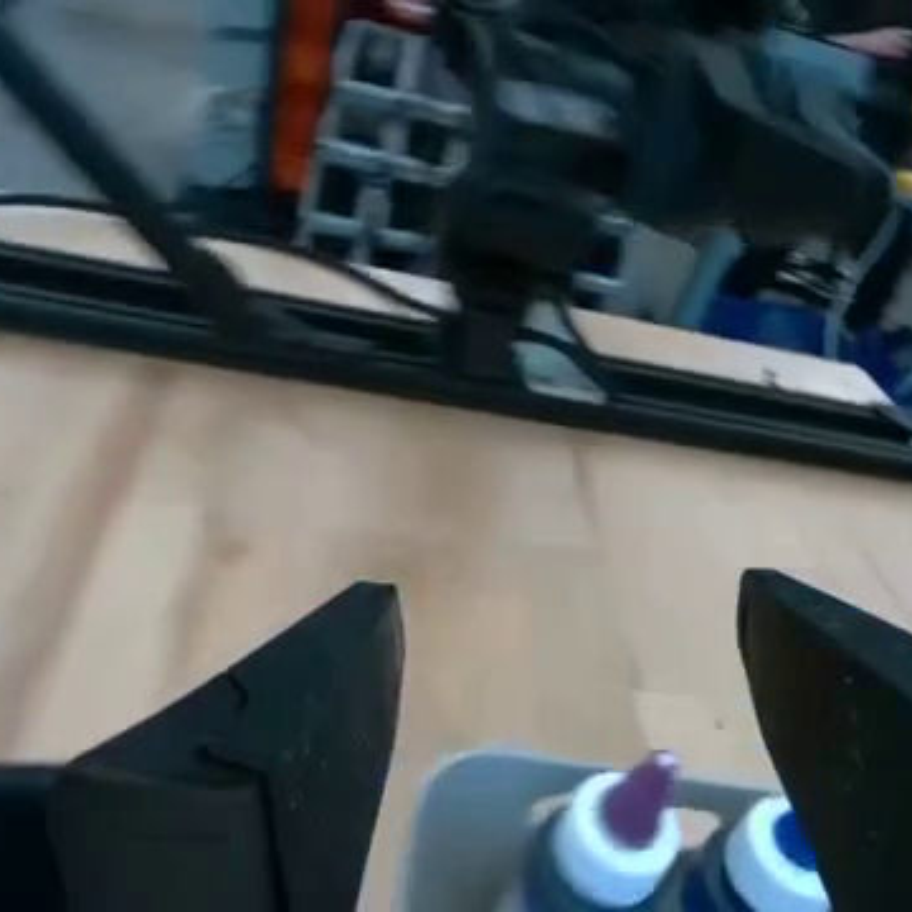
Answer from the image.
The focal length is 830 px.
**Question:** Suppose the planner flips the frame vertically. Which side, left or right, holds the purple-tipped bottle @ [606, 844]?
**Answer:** right

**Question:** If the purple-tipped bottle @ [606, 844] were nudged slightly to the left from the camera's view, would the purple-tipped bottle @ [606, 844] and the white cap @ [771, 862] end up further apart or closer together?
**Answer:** further apart

